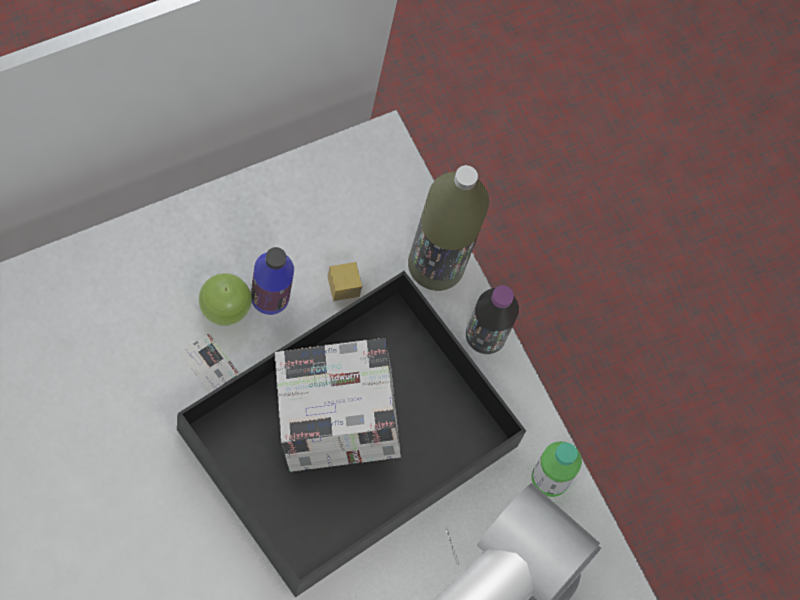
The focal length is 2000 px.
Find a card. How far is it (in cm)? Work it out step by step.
Position in the image: (209, 362)
Edges: (194, 342), (224, 382)
Apparent span = √((224 - 194)² + (382 - 342)²) = 50 px
Physical span ≈ 7.5 cm
Distance = focal length · physical span / apparent span = 2000 · 7.5 / 50 = 300.0 cm
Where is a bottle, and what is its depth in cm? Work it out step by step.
Position in the image: (272, 281)
Edges: (252, 278), (291, 283)
Apparent span = √((291 - 252)² + (283 - 278)²) = 39 px
Physical span ≈ 5.6 cm
Distance = focal length · physical span / apparent span = 2000 · 5.6 / 39 = 287.2 cm
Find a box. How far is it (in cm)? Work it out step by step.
Position in the image: (337, 405)
Edges: (328, 345), (343, 464)
Apparent span = √((343 - 328)² + (464 - 345)²) = 120 px
Physical span ≈ 17.0 cm
Distance = focal length · physical span / apparent span = 2000 · 17.0 / 120 = 283.3 cm
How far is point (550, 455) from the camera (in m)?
2.85
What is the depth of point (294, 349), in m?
2.92
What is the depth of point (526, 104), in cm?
398.5
